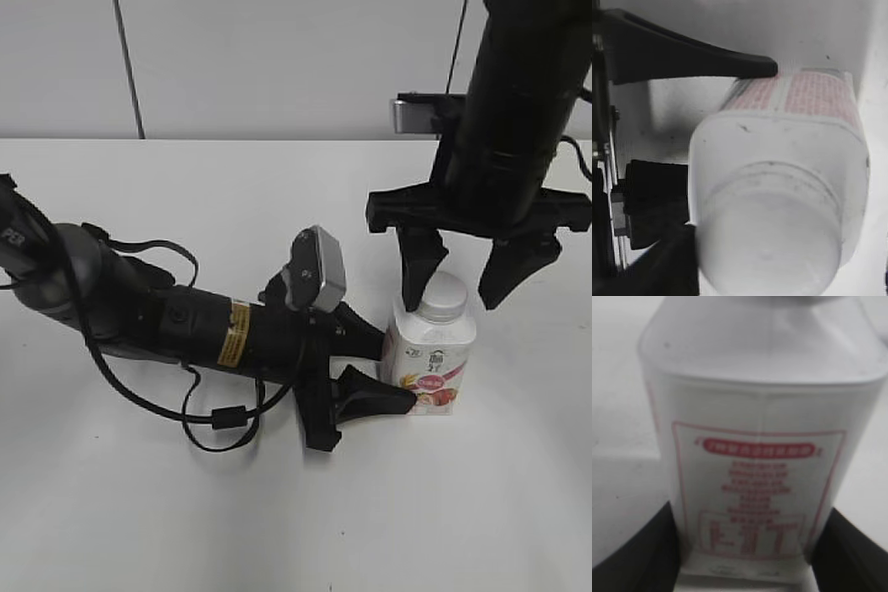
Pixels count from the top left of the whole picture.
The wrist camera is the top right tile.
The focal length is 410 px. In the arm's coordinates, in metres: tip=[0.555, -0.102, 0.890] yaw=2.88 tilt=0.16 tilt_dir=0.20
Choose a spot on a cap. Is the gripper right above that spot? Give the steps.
Cap: pixel (767, 249)
Going straight down, the gripper lands at: (794, 253)
Gap right in the image ≈ -0.006 m
Gap up in the image ≈ 0.011 m
Image right, in the arm's axes = (cos(yaw), sin(yaw)) = (cos(2.88), sin(2.88)) = (-0.966, 0.259)
Image up, in the arm's axes = (-sin(yaw), cos(yaw)) = (-0.259, -0.966)
Move = gap right × image right + gap up × image up = -0.006 × (-0.966, 0.259) + 0.011 × (-0.259, -0.966) = (0.003, -0.012) m
Target = tip + move = (0.555, -0.102) + (0.003, -0.012) = (0.558, -0.114) m
Length of the move = √(0.003² + (-0.012)²) = 0.012 m
Lined up (within 0.02 m)? 0.012 < 0.02, so yes
